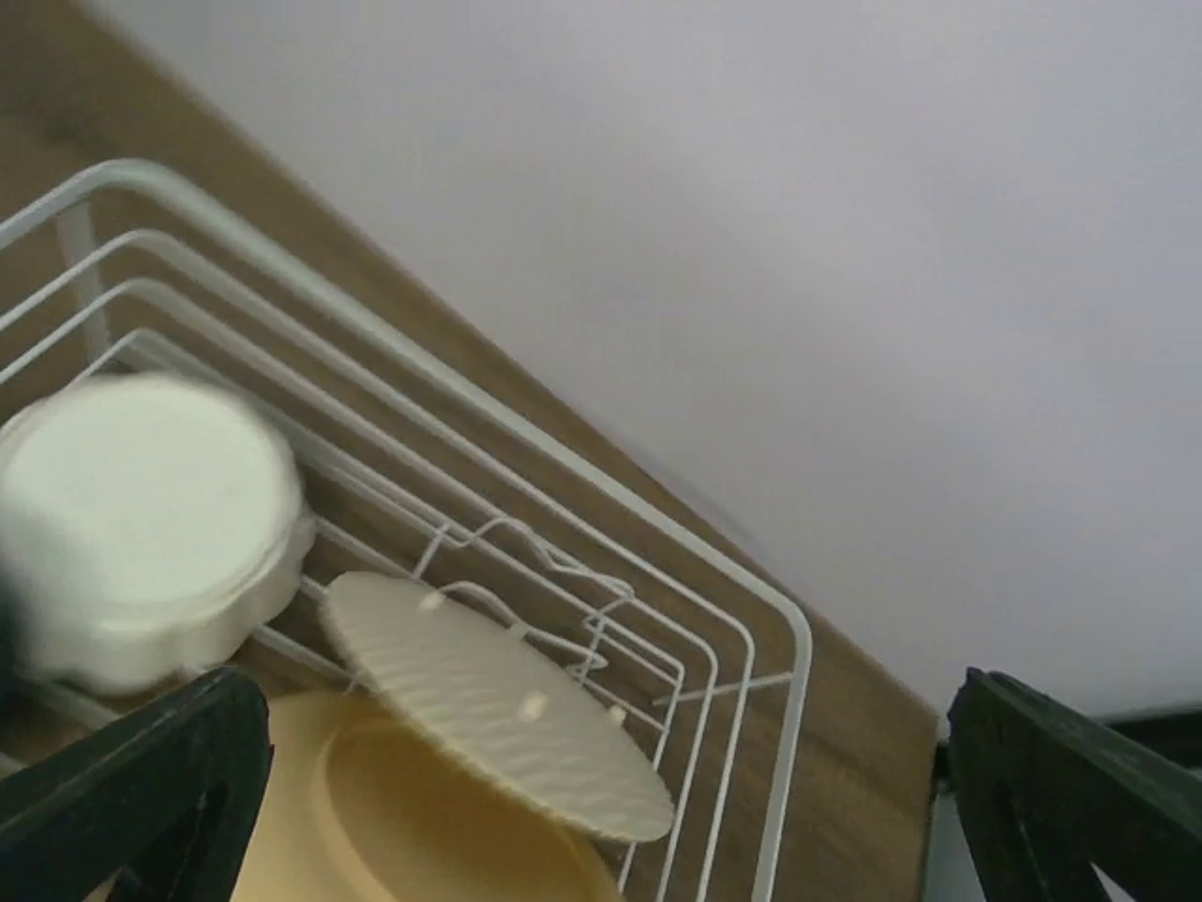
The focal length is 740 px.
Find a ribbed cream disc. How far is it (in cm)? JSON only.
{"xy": [453, 671], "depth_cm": 27.2}
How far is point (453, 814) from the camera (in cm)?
26.6
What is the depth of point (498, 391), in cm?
50.6
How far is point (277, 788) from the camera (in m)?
0.23
